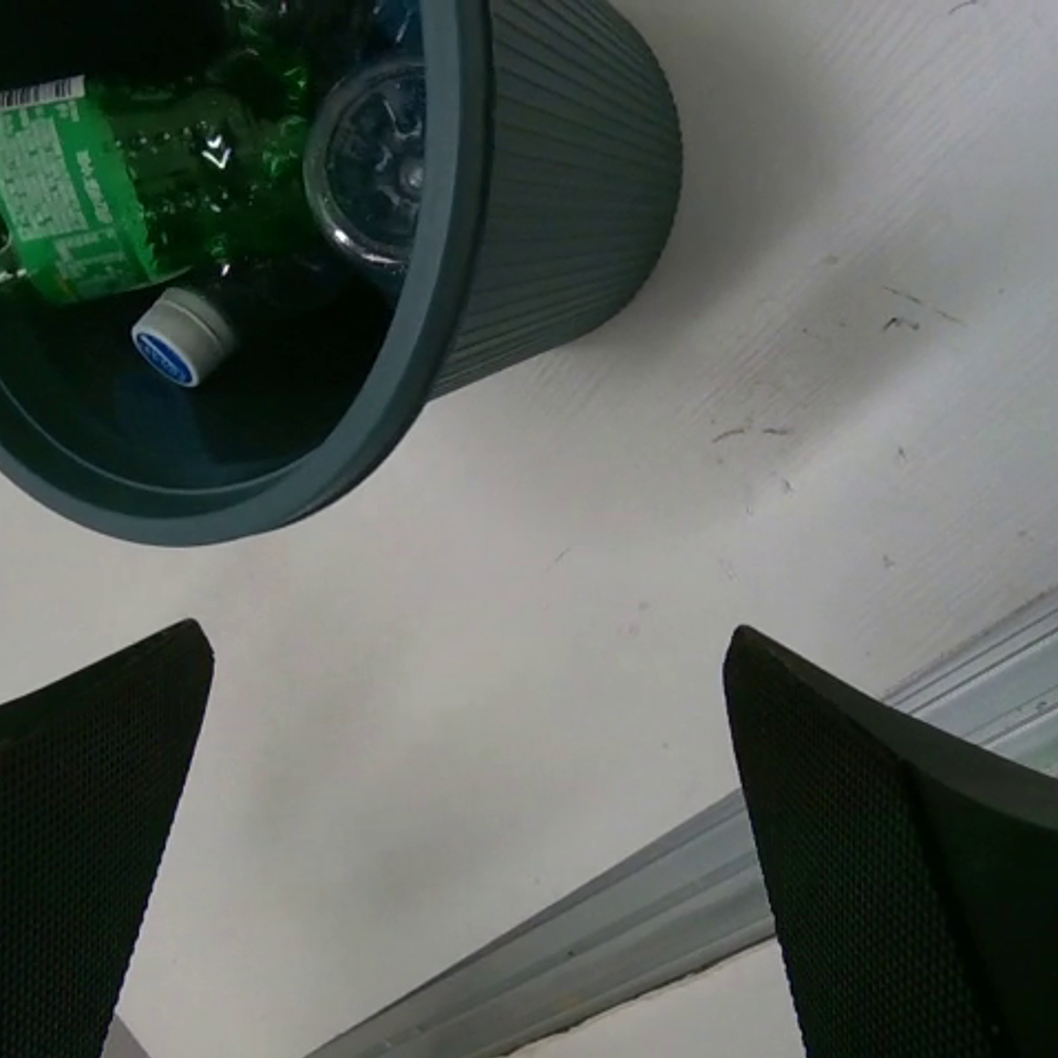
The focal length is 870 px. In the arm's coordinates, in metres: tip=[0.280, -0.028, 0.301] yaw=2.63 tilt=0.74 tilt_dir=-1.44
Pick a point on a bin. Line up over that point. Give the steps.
Bin: pixel (553, 120)
Spot straight below the gripper: (799, 406)
Offset right in the picture ≈ -0.043 m
Offset up in the picture ≈ 0.099 m
Picture right, in the arm's axes = (cos(yaw), sin(yaw)) = (cos(2.63), sin(2.63)) = (-0.872, 0.490)
Picture up, in the arm's axes = (-sin(yaw), cos(yaw)) = (-0.490, -0.872)
Move = offset right × picture right + offset up × picture up = -0.043 × (-0.872, 0.490) + 0.099 × (-0.490, -0.872) = (-0.011, -0.107) m
Target = tip + move = (0.280, -0.028) + (-0.011, -0.107) = (0.269, -0.135) m
Length of the move = √((-0.011)² + (-0.107)²) = 0.108 m
Lined up to begin with (within 0.02 m)? 0.108 ≥ 0.02, so no
